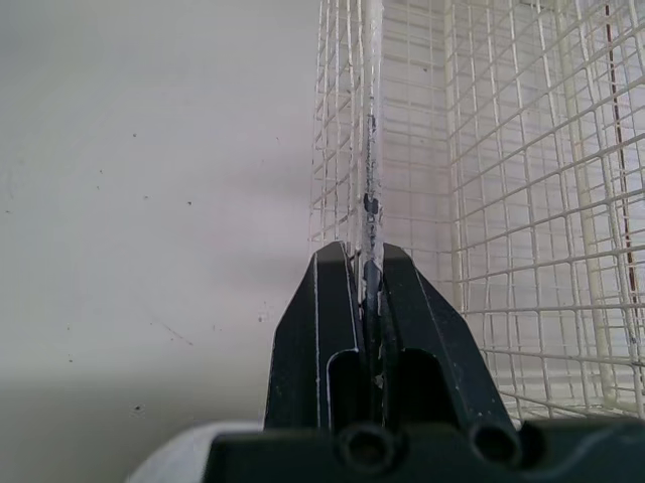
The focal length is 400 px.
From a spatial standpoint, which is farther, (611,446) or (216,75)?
(216,75)

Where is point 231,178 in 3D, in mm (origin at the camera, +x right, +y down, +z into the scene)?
(-43, -29, 184)

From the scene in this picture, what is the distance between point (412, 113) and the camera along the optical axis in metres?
0.217

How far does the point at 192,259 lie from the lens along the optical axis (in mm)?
173

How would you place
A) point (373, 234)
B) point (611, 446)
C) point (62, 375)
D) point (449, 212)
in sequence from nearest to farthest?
point (611, 446) → point (373, 234) → point (62, 375) → point (449, 212)

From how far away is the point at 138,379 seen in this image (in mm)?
158

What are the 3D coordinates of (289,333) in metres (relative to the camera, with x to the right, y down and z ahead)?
(-0.006, 0.016, 0.067)

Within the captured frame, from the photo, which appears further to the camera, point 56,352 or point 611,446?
point 56,352

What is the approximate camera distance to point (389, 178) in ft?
0.675

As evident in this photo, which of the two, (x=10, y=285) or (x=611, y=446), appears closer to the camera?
(x=611, y=446)

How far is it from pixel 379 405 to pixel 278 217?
0.129 meters

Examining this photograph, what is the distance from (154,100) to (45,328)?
0.357ft

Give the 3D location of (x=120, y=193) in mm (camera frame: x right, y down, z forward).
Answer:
(-89, -21, 171)

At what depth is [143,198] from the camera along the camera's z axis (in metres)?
0.173

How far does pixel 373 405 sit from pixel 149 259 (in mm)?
133

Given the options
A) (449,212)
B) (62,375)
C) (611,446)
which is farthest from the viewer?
(449,212)

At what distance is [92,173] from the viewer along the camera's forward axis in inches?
6.67

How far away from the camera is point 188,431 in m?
0.158

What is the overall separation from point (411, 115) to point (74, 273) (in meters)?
0.182

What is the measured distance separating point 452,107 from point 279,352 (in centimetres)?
20.3

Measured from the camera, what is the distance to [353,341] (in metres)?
0.064

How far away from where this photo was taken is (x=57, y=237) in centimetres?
16.1

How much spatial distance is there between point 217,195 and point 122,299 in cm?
6.0
